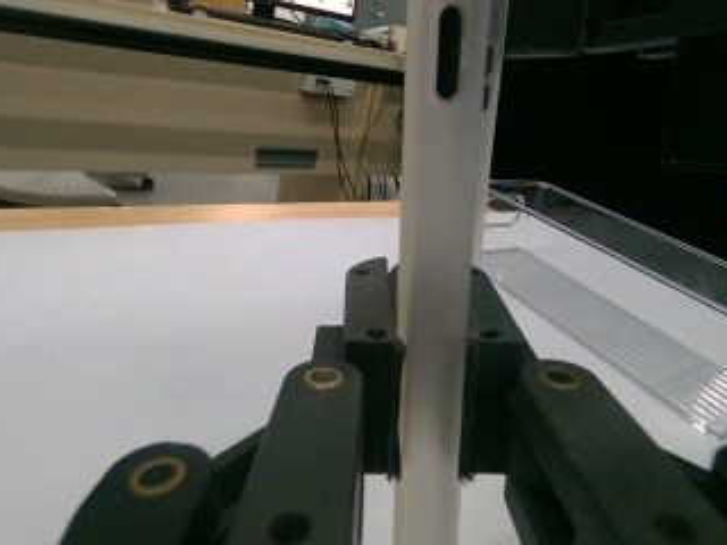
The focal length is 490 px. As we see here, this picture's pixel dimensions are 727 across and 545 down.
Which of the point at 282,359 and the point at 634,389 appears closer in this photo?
the point at 282,359

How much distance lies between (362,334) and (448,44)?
45 millimetres

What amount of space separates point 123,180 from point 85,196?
33.1 cm

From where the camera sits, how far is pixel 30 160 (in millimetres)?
1237

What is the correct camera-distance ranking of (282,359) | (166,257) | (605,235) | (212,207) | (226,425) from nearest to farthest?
1. (226,425)
2. (282,359)
3. (166,257)
4. (605,235)
5. (212,207)

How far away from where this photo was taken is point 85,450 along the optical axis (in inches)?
7.92

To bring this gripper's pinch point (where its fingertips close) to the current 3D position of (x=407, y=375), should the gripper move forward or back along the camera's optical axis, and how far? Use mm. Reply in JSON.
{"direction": "back", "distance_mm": 33}

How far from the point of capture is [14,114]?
3.849 feet

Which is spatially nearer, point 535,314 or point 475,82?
point 475,82

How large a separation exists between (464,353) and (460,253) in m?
0.017

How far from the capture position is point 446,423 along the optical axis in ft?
0.267

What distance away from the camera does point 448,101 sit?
66mm

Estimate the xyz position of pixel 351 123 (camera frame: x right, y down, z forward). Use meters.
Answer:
(-0.041, -0.498, 1.650)

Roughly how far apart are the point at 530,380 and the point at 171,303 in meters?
0.277

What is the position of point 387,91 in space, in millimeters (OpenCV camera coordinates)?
(81, -611, 1666)

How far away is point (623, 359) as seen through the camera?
347 mm

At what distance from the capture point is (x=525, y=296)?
16.17 inches

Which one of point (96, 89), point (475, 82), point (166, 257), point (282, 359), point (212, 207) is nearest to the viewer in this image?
point (475, 82)

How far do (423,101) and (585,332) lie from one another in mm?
354

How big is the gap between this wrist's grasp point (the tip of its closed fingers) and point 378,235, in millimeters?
367

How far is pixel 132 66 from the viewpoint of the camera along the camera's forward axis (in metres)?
1.251

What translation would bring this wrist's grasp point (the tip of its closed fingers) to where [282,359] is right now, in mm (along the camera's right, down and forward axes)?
(-55, 42, 165)

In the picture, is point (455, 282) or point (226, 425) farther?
point (226, 425)

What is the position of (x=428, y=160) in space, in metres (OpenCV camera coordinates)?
(0.009, -0.016, 0.069)

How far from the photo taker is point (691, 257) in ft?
1.215

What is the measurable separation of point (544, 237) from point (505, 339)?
17.70 inches

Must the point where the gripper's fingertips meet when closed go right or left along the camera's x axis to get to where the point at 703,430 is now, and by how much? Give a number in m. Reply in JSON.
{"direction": "right", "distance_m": 0.192}
